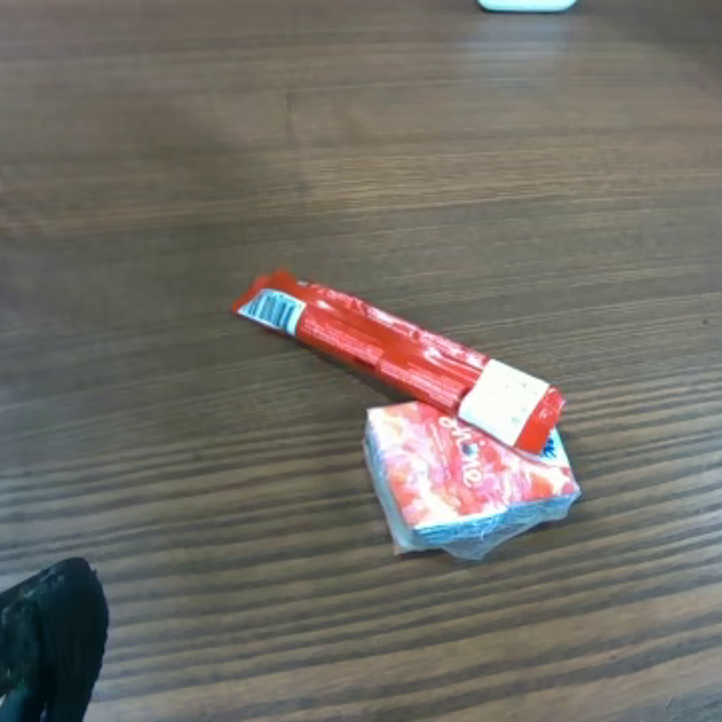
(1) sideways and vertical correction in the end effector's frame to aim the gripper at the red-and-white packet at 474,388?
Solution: 1.2 cm to the right, 4.7 cm down
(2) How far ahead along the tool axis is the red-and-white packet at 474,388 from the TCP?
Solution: 15.1 cm
